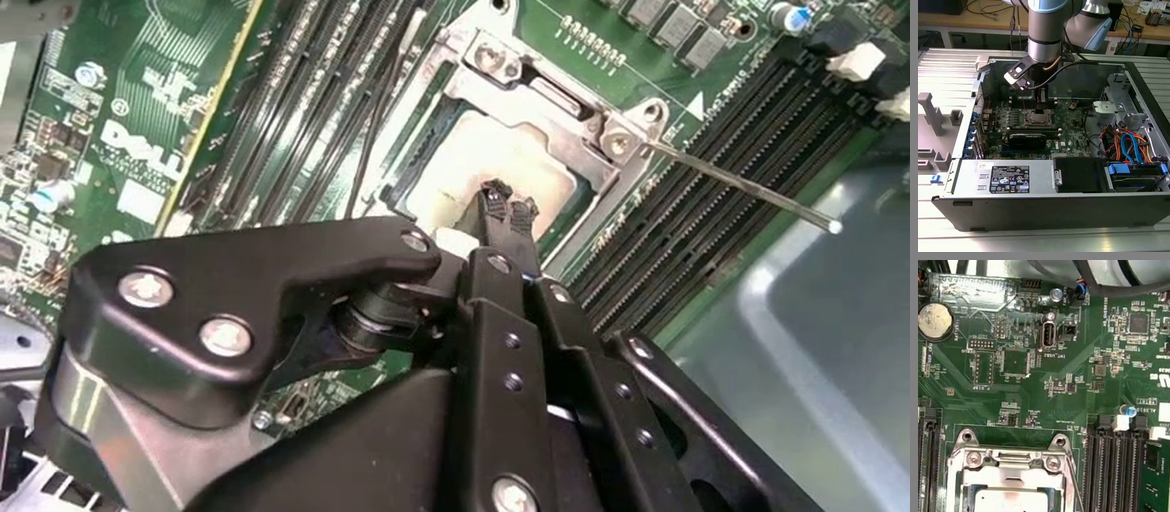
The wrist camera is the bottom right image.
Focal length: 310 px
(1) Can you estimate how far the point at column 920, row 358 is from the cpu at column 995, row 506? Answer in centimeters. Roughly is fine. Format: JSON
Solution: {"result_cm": 10}
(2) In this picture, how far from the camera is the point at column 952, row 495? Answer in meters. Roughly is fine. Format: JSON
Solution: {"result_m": 0.18}
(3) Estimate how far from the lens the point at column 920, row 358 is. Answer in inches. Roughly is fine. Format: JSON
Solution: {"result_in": 7}
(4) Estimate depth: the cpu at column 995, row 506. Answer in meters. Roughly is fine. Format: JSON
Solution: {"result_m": 0.17}
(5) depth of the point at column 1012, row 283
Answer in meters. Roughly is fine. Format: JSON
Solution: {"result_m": 0.19}
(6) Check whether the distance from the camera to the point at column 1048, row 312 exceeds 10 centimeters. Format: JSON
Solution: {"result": true}
